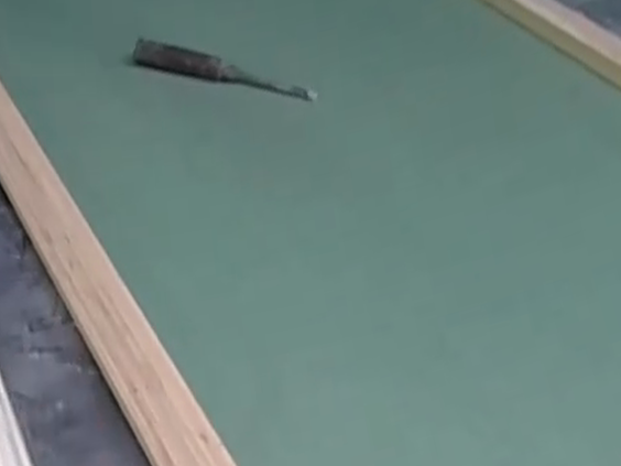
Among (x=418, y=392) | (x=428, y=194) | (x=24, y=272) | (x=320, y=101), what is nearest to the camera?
(x=418, y=392)

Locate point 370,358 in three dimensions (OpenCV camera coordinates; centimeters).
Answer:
(5.2, 11.0, 74.5)

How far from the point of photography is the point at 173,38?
109.4 centimetres

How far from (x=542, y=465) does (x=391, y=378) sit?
0.139 metres

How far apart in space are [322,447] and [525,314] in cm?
23.2

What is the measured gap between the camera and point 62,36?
1.093 m

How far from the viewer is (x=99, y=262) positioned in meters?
0.784

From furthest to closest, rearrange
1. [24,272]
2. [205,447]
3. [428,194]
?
[428,194], [24,272], [205,447]

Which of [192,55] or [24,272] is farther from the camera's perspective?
[192,55]

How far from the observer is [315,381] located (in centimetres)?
73.3

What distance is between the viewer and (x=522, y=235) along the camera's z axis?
87.0 centimetres

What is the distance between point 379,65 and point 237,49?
18.4cm

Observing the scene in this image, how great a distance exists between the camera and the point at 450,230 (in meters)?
0.868

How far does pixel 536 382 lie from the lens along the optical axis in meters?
0.733

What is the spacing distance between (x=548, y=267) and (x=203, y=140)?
43.1 cm

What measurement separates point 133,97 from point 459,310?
0.504m

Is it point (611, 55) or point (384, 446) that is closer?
point (384, 446)

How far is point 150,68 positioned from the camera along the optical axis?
106.9 cm

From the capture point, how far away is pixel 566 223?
874 mm

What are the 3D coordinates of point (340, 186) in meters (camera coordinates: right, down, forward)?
(0.034, -0.053, 0.969)

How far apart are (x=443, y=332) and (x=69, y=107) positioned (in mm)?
552

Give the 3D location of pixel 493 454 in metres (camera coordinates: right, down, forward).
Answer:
(0.147, 0.177, 0.684)
